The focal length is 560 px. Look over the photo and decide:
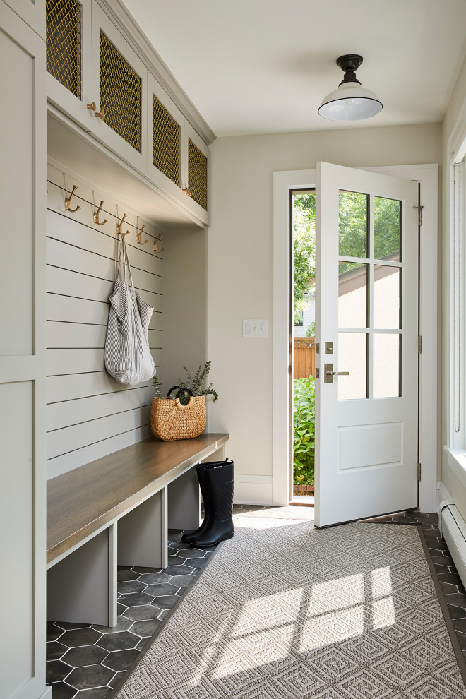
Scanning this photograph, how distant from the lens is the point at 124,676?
1.78 metres

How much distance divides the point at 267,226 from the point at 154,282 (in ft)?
2.75

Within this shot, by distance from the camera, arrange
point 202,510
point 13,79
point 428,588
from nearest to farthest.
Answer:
point 13,79 → point 428,588 → point 202,510

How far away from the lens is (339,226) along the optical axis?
329cm

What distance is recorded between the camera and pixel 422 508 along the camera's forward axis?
3.58 m

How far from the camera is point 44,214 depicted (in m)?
1.57

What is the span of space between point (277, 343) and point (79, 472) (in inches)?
66.0

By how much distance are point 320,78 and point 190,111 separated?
0.77 m

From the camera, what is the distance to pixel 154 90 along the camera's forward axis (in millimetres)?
2752

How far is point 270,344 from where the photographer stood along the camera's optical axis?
12.3ft

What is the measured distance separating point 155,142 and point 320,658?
2328mm

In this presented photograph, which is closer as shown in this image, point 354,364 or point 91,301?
point 91,301

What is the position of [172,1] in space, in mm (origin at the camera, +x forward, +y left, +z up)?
(2293, 246, 1418)

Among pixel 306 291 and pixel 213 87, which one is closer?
pixel 213 87

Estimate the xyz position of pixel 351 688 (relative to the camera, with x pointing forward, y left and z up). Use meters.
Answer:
(1.74, -0.37, -1.04)

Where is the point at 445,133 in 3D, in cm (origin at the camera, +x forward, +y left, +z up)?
(337, -127, 129)

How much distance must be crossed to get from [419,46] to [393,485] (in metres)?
2.41

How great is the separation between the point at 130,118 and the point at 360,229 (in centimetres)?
156

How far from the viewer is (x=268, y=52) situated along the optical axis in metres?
2.70

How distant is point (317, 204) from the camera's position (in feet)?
10.7

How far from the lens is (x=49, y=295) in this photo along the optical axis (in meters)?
2.34

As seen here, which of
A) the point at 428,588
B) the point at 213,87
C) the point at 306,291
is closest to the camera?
the point at 428,588
